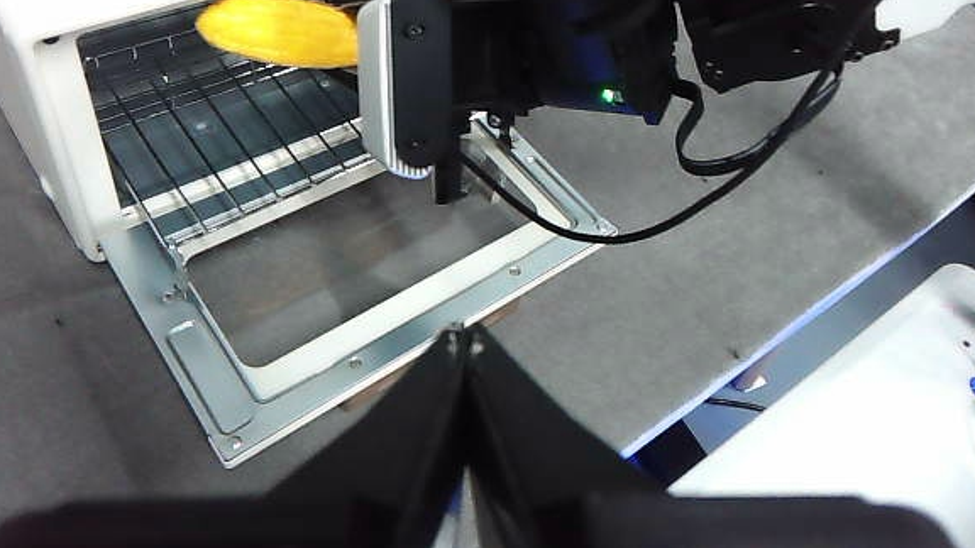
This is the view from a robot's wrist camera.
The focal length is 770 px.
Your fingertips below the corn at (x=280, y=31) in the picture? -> Yes.
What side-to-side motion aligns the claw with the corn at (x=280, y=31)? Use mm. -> 87 millimeters left.
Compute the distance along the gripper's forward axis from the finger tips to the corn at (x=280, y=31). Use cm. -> 25.5 centimeters.
